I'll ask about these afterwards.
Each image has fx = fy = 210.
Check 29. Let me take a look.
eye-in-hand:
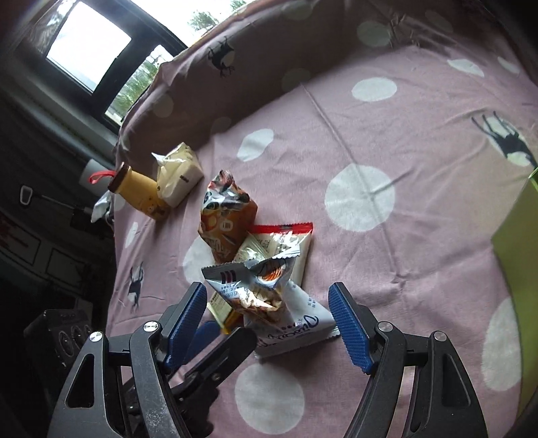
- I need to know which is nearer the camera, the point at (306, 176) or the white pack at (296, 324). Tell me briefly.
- The closer one is the white pack at (296, 324).
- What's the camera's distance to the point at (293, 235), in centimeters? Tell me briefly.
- That's 18.1 cm.
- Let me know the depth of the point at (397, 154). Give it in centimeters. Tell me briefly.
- Maybe 15.9 cm.
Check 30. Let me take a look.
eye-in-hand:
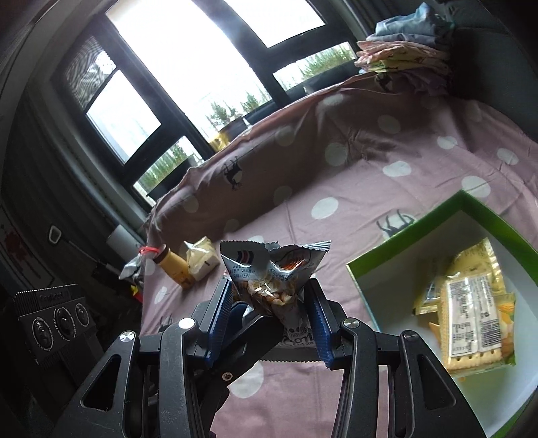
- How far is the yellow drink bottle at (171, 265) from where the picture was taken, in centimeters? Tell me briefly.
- 53.0 cm, roughly.
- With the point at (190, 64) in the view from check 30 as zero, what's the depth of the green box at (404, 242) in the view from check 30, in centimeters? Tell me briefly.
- Approximately -70.4 cm.
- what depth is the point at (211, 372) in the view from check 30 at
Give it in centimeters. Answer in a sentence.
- The point at (211, 372) in the view from check 30 sits about 7.4 cm away.
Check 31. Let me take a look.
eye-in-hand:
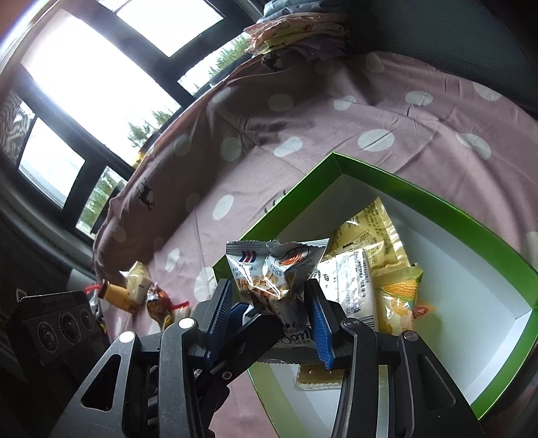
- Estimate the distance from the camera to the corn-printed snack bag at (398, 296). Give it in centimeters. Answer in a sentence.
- The camera is 11.6 cm from the corn-printed snack bag at (398, 296).
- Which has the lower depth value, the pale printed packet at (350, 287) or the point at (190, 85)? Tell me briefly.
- The pale printed packet at (350, 287) is the nearer one.
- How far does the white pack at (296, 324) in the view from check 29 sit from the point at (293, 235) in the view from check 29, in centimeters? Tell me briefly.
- It's about 8.4 cm.
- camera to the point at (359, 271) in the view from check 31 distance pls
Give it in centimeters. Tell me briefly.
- About 13.7 cm from the camera.
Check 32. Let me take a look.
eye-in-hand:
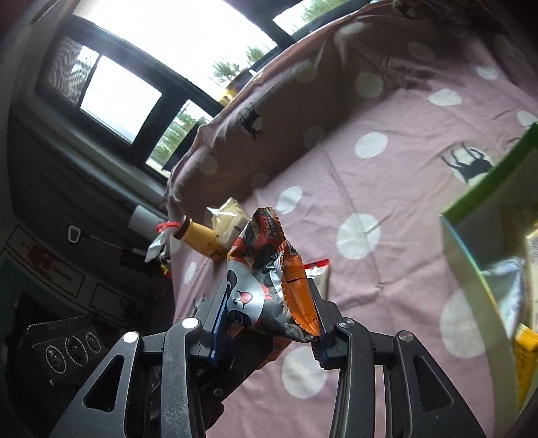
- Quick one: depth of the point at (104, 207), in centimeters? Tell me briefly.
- About 113.8 cm from the camera.
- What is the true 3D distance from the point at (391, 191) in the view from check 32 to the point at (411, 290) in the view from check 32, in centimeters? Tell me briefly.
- Roughly 14.3 cm in a straight line.
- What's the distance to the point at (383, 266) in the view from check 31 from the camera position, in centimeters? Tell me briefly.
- Around 15.3 cm.
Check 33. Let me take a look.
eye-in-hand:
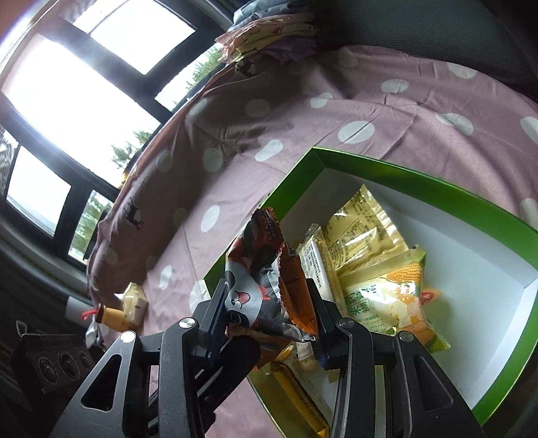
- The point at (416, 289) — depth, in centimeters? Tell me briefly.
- 9.7 cm.
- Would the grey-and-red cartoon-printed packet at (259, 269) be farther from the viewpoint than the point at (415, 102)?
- no
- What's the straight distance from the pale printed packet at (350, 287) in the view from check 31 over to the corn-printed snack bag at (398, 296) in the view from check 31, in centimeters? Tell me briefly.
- roughly 3.7 cm
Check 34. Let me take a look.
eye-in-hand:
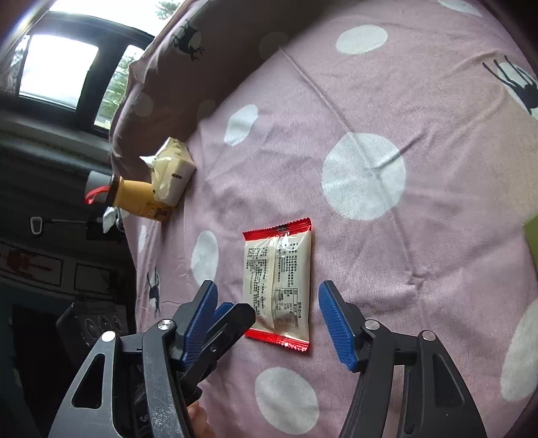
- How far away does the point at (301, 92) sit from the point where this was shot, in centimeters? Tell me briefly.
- It's 18.9 cm away.
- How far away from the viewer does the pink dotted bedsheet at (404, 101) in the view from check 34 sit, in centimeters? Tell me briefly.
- It's roughly 11.1 cm from the lens.
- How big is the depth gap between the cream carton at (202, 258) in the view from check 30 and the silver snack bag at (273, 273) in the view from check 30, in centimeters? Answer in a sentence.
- The cream carton at (202, 258) in the view from check 30 is 43.0 cm farther back.
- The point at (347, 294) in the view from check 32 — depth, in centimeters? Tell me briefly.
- The depth is 23.0 cm.
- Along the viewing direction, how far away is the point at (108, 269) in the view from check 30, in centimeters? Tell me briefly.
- Maybe 115.0 cm.
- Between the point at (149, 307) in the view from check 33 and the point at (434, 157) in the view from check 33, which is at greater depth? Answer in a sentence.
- I think the point at (149, 307) in the view from check 33.
